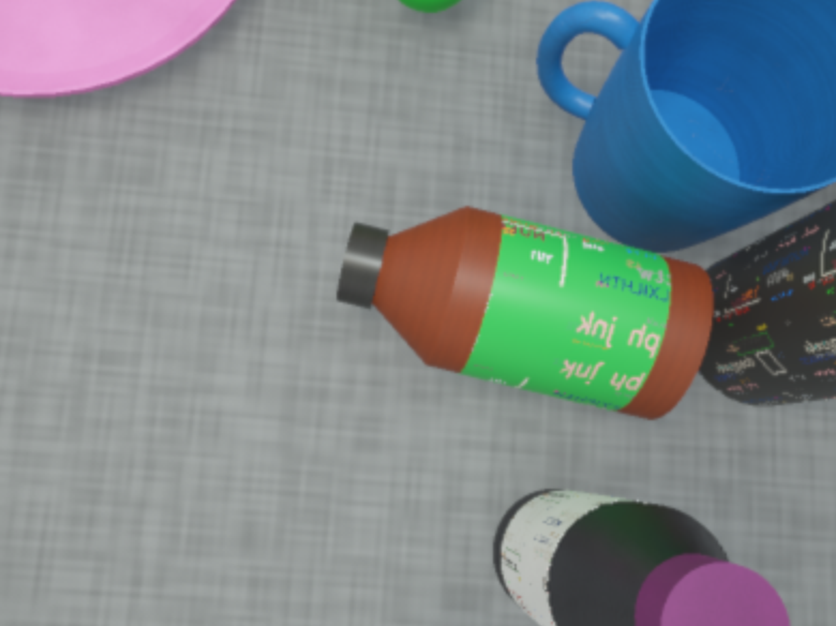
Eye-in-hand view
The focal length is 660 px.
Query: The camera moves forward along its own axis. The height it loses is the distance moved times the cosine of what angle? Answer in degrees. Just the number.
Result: 14
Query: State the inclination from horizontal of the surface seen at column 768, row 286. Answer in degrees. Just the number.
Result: 90
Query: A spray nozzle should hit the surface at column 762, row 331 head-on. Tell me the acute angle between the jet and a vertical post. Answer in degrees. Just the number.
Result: 90
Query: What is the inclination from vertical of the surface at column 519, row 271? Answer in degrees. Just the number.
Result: 85
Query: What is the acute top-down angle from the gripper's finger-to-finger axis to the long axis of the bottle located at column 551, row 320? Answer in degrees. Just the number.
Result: 13
